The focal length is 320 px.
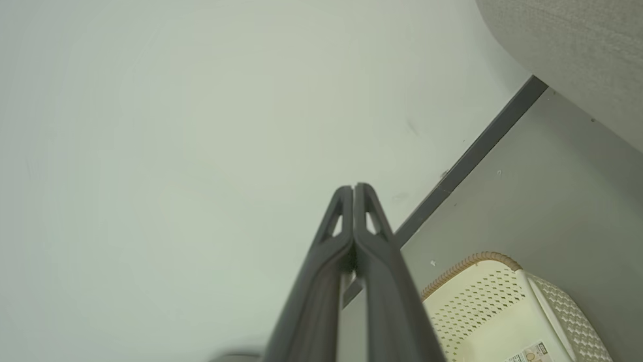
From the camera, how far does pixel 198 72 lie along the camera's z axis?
0.498 meters

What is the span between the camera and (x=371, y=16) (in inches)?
18.47

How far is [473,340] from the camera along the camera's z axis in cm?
50.1

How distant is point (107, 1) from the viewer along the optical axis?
424mm

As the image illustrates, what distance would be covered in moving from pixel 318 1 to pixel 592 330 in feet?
1.756

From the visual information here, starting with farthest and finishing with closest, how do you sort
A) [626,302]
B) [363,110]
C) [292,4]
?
[363,110] → [292,4] → [626,302]

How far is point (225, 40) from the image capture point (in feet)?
1.561

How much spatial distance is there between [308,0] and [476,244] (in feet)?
1.581

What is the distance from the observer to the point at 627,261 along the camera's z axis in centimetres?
35.6

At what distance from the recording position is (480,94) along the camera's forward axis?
1.891 feet

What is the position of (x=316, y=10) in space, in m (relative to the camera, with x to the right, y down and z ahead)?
(-0.005, -0.243, 0.459)

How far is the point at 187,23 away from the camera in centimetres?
45.7

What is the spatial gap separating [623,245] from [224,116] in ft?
1.919

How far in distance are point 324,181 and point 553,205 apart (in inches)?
15.62

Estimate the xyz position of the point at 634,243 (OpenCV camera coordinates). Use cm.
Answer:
(37.4, 7.5, 35.5)

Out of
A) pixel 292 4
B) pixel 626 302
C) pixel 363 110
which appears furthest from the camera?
pixel 363 110

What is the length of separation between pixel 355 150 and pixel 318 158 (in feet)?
0.247

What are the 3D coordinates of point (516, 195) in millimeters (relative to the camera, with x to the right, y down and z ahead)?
(326, 24, 519)

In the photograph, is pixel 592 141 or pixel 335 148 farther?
pixel 335 148

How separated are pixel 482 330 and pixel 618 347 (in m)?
0.182

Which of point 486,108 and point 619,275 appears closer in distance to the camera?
point 619,275

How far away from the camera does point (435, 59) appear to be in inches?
20.55

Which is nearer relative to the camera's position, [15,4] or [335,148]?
[15,4]
